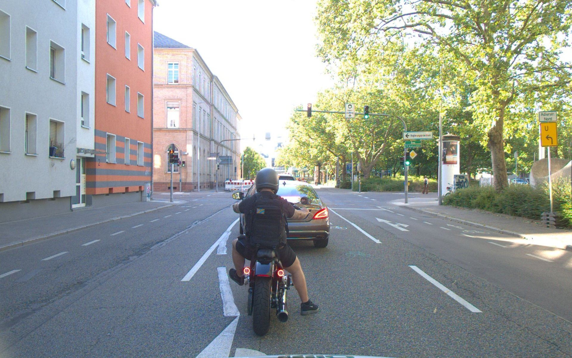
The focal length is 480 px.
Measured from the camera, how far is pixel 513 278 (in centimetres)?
765

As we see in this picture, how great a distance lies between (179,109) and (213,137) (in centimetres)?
1248

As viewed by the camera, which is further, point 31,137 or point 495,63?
point 495,63

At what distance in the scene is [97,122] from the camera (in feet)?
72.1

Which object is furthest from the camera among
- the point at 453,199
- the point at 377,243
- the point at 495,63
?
the point at 453,199

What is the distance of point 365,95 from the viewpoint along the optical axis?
4908 centimetres

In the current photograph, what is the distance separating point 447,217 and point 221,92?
53.4 m

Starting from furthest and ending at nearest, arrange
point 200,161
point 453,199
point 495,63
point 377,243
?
point 200,161, point 453,199, point 495,63, point 377,243

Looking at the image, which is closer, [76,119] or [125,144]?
[76,119]

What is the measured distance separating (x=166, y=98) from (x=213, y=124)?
1283cm

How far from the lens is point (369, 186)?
5470 centimetres

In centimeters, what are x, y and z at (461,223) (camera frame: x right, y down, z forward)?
(620, 165, 1747)

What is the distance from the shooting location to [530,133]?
843 inches

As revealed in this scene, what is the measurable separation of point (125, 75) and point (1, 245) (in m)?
16.7

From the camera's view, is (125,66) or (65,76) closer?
(65,76)

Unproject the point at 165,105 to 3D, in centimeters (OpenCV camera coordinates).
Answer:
(-1254, -669, 4814)

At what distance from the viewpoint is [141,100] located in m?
29.5

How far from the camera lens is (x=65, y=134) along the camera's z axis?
1870 cm

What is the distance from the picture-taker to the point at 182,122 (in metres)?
48.2

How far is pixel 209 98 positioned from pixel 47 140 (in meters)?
43.2

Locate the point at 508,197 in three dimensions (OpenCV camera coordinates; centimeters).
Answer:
(852, 82, 1883)

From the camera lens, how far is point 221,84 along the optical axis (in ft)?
215

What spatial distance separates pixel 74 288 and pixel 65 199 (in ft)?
43.8
